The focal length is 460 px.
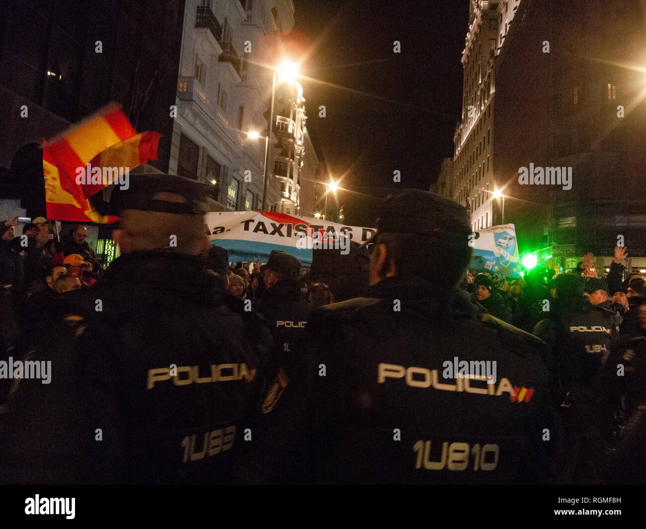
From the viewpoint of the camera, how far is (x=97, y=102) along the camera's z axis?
44.8 feet

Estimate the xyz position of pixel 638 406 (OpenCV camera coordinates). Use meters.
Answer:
(1.86, 0.84, 2.71)

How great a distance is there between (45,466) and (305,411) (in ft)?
2.84

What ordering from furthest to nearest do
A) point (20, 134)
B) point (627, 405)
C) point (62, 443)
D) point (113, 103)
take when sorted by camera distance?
1. point (113, 103)
2. point (20, 134)
3. point (627, 405)
4. point (62, 443)

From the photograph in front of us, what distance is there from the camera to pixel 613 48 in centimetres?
3859

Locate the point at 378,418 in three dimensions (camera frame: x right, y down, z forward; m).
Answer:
(0.20, 0.56, 1.68)

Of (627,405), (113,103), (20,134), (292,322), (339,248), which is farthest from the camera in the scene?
(113,103)

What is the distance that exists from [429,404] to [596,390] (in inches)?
83.3

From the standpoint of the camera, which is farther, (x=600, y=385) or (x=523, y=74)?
(x=523, y=74)

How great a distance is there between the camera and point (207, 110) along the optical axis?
67.0ft

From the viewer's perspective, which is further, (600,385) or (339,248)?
(339,248)

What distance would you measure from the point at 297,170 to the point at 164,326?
171 ft

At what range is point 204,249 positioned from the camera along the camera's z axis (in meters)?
2.11

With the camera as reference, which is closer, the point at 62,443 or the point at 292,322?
the point at 62,443

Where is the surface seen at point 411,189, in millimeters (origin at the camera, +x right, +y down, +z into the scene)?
(364, -309, 1904)

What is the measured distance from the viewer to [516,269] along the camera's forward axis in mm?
10469

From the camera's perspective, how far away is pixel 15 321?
3361mm

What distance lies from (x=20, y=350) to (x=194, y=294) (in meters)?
0.62

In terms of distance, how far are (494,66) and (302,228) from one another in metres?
61.7

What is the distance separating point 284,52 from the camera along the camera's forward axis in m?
38.3

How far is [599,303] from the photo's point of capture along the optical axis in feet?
20.3

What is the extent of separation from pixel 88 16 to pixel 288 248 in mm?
9601

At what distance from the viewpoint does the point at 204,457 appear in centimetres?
183
